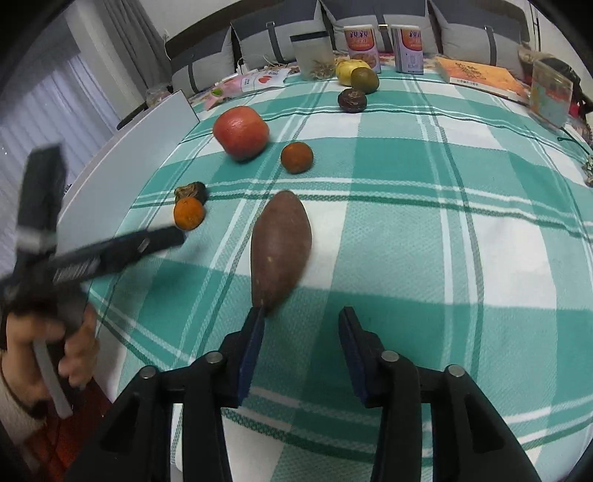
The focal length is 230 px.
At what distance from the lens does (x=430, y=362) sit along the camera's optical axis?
10.1 centimetres

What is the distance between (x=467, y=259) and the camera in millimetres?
123

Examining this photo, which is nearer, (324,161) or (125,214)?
(324,161)

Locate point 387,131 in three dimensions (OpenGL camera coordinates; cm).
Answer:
(9.8, 13.9, -21.6)

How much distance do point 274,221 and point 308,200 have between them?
0.06 metres

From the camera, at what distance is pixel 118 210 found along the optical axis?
279mm

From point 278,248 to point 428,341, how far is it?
0.339 ft

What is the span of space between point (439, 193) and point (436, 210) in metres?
0.02

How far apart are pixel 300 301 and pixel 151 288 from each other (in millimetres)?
151

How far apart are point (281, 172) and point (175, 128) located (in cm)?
33.1

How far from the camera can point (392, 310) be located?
123mm

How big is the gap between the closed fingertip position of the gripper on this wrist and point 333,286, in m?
0.03

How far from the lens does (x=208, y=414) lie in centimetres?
4.8

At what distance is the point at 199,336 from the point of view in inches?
5.77

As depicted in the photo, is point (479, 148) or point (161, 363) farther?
point (479, 148)

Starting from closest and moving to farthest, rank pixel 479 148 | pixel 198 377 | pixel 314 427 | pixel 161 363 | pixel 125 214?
pixel 198 377, pixel 314 427, pixel 161 363, pixel 479 148, pixel 125 214

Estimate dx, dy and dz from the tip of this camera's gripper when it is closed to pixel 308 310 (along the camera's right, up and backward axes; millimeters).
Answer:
(4, 2, -9)

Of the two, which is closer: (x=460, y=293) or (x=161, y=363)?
(x=460, y=293)

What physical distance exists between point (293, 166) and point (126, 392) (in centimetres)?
20.6

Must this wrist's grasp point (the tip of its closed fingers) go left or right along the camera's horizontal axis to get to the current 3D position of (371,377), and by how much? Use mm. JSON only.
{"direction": "right", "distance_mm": 23}

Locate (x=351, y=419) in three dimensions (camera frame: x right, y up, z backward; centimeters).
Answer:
(2.7, -8.8, -9.6)

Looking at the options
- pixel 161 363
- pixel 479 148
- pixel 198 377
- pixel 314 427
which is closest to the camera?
pixel 198 377

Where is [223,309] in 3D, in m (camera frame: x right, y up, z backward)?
(-0.055, -0.039, -0.153)

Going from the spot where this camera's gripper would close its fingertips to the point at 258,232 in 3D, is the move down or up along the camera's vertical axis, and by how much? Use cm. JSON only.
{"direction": "up", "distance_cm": 5.1}

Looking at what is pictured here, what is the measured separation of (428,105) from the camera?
23.4cm

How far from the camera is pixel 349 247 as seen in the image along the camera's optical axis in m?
0.15

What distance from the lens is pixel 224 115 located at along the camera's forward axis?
0.21m
